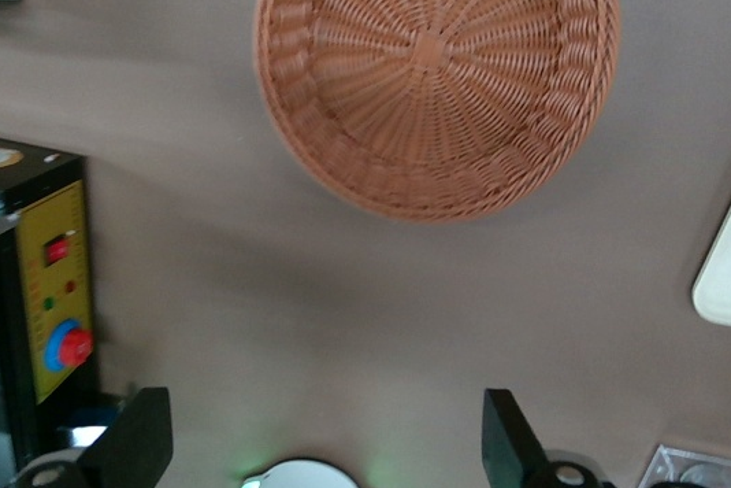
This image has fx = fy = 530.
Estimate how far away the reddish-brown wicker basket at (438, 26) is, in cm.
42.8
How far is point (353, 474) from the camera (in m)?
0.705
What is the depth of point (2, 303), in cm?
50.6
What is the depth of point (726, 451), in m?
0.606
